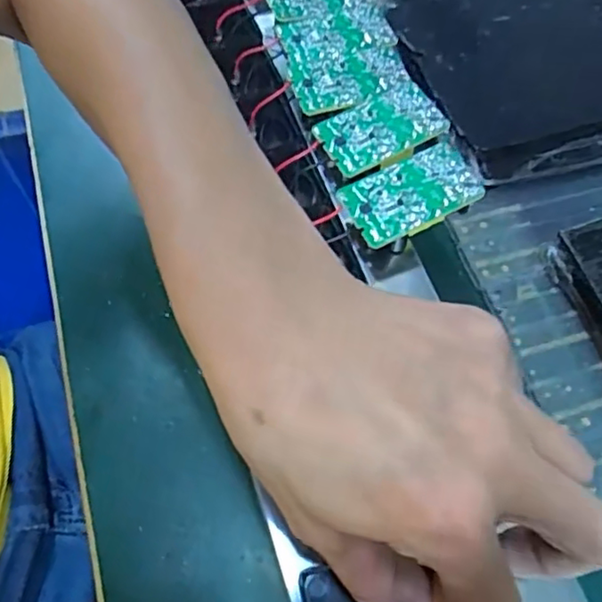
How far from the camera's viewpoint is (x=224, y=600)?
0.957 feet

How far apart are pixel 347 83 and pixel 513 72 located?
0.162 metres

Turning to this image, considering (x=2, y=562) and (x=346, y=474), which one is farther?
(x=2, y=562)

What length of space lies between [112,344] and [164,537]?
4.67 inches

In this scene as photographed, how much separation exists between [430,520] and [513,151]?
300 mm

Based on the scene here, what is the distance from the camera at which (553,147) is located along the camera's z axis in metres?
0.401

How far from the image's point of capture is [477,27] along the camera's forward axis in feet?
1.445

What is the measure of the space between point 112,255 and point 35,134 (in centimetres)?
11.4

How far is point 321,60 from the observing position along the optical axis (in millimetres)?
337

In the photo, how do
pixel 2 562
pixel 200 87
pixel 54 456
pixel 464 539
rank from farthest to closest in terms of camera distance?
pixel 54 456
pixel 2 562
pixel 200 87
pixel 464 539

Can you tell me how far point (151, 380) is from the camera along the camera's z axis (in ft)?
1.140

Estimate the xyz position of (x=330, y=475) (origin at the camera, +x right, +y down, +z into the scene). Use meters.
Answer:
(0.009, 0.051, 0.177)

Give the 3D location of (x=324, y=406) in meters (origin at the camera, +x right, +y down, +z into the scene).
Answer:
(0.007, 0.031, 0.178)

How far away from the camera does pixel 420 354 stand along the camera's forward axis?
186 millimetres

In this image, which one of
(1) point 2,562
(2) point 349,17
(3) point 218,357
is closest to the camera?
(3) point 218,357

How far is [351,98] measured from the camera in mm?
324

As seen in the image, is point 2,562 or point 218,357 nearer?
point 218,357

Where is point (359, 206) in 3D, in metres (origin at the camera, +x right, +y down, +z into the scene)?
(0.028, -0.046, 0.290)

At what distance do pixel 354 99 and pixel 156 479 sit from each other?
8.97 inches

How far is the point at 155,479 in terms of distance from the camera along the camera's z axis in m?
0.317

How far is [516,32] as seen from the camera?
442mm

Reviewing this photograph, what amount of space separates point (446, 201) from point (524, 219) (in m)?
0.123

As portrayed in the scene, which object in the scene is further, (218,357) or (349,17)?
(349,17)
